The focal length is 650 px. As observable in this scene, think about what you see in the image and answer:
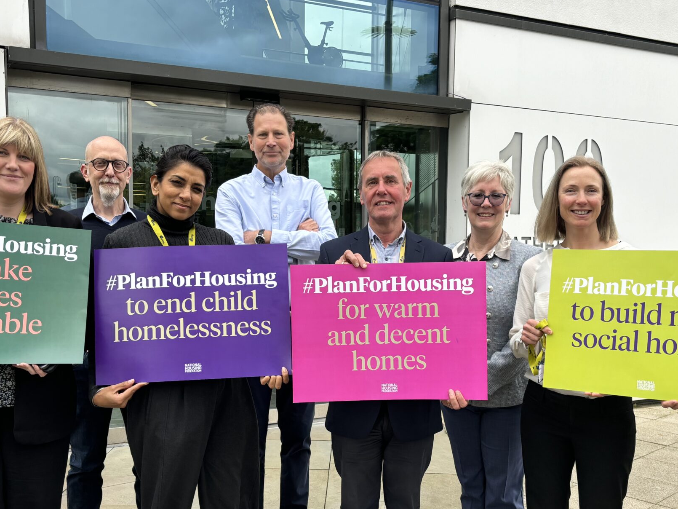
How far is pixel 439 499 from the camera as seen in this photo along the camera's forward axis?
4.78 metres

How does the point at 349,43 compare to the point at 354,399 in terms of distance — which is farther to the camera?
the point at 349,43

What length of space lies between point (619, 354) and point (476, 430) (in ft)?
3.00

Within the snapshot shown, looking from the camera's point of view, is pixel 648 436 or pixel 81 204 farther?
pixel 648 436

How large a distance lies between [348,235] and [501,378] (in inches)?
39.5

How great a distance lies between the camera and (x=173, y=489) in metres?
2.72

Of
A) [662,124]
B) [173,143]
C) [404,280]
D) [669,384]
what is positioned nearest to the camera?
[669,384]

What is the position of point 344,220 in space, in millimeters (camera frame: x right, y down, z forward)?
(64, -361, 7068)

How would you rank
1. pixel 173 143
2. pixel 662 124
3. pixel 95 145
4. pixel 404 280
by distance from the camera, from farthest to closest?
1. pixel 662 124
2. pixel 173 143
3. pixel 95 145
4. pixel 404 280

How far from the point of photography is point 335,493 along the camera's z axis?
4952 mm

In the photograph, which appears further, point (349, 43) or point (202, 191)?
point (349, 43)

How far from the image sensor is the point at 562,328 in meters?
2.64

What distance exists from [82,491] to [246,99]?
4.17 m

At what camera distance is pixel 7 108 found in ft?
18.8

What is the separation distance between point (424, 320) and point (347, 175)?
449 cm

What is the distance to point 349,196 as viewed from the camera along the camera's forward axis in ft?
23.5

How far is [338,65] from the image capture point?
22.9ft

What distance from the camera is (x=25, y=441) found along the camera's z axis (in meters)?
2.60

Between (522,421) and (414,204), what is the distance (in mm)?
4871

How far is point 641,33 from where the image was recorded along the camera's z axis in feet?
25.7

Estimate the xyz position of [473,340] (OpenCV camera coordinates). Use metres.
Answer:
(0.59, 0.38, 2.82)

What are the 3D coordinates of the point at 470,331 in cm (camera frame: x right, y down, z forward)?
(58, 34, 283)

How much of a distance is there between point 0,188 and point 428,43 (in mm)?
5510
